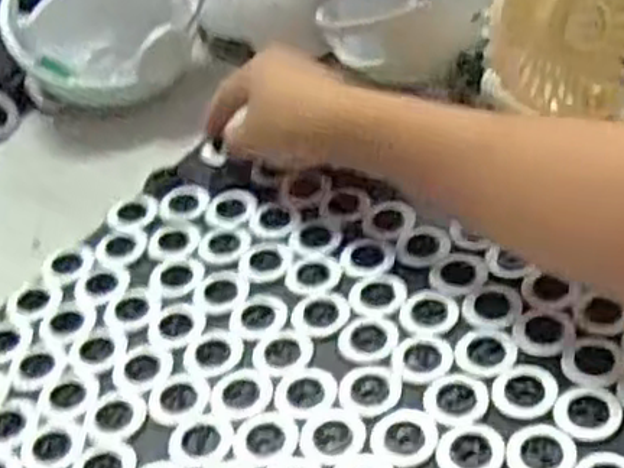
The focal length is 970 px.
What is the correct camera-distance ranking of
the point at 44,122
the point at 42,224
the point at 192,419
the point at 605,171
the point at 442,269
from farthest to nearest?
1. the point at 44,122
2. the point at 42,224
3. the point at 442,269
4. the point at 192,419
5. the point at 605,171

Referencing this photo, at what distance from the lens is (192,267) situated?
50.4cm

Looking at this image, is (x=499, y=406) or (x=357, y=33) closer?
(x=499, y=406)

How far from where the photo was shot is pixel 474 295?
461 mm

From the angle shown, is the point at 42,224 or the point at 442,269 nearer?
the point at 442,269

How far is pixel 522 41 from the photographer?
452 millimetres

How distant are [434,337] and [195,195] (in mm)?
176

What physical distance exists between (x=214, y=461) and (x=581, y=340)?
17.2 cm

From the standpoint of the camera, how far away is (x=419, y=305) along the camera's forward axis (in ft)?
1.508

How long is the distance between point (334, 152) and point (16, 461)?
0.205 metres

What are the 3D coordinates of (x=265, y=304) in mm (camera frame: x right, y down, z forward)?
(-23, 35, 477)

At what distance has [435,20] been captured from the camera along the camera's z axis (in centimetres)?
55.6

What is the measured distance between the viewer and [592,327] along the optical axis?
433mm

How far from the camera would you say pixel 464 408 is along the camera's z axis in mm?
407

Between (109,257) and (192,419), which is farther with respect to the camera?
(109,257)

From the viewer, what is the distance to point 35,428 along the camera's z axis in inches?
17.27

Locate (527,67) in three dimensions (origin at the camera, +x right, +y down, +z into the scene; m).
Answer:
(0.103, -0.080, 0.462)

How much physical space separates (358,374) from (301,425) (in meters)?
0.036

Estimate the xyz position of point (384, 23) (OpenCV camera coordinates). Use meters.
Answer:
(0.042, -0.119, 0.561)

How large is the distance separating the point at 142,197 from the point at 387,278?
0.520 feet

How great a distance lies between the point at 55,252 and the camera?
528 millimetres

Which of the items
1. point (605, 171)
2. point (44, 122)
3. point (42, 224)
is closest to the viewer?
point (605, 171)

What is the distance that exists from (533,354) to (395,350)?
0.063m
